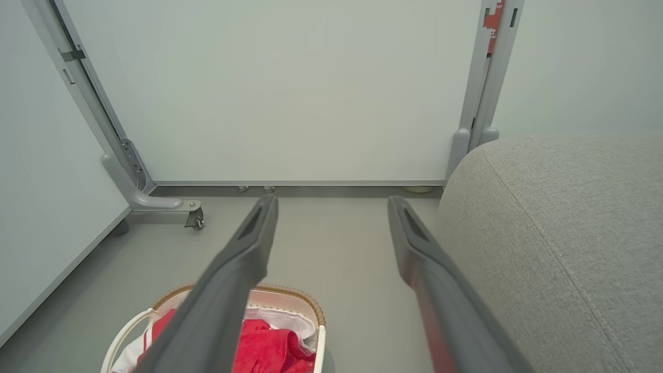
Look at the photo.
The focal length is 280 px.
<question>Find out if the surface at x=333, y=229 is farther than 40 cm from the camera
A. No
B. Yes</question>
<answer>B. Yes</answer>
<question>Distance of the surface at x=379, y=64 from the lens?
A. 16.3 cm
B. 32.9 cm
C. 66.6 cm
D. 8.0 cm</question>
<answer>C. 66.6 cm</answer>
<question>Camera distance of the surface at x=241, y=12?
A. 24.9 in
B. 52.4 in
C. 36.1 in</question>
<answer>A. 24.9 in</answer>
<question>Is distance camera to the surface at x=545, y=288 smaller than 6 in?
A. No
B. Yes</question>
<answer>A. No</answer>
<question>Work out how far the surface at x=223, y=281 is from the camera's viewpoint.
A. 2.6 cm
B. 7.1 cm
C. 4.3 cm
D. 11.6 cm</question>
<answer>B. 7.1 cm</answer>
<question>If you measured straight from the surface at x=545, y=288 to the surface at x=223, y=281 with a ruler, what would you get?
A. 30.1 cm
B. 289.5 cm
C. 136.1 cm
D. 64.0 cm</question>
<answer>A. 30.1 cm</answer>
